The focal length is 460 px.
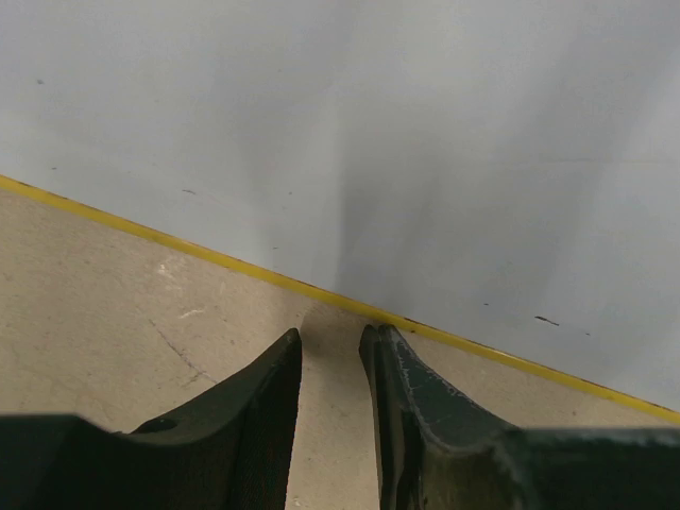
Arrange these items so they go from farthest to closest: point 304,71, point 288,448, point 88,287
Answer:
point 88,287 → point 304,71 → point 288,448

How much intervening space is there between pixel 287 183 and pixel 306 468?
10.3 cm

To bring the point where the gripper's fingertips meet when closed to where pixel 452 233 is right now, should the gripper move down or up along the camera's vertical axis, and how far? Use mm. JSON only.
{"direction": "up", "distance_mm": 32}

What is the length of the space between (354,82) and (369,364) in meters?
0.086

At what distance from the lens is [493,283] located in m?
0.141

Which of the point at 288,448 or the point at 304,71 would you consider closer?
the point at 288,448

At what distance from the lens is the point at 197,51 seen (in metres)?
0.131

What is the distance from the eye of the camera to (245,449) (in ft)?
0.231

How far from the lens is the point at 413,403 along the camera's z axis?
3.28 inches

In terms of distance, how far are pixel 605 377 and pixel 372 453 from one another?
0.276 feet

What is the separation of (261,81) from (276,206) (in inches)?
1.41

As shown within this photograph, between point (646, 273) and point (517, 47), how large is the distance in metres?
0.079

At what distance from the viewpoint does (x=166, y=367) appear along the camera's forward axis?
16.0 centimetres

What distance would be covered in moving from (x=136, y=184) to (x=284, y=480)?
0.315ft

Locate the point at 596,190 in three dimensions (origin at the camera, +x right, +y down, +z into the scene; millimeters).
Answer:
(76, -19, 130)

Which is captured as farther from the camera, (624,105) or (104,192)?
(104,192)

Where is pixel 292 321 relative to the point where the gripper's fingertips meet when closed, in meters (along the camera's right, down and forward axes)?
(-0.016, -0.004, 0.002)

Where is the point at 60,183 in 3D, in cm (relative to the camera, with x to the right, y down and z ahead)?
(-8.6, -2.2, 14.5)

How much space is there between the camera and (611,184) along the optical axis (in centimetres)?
12.9

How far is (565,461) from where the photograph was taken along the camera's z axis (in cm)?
3.1

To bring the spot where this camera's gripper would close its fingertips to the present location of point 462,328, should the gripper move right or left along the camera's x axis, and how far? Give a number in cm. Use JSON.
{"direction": "right", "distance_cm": 3.9}

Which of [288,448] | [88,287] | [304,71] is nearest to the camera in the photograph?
[288,448]

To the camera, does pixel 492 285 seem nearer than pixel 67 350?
Yes

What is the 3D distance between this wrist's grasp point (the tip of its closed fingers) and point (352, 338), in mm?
5

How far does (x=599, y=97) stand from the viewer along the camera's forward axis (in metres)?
0.123

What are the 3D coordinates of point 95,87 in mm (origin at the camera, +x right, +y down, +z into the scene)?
(-71, -49, 136)

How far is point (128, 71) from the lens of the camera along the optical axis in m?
0.134
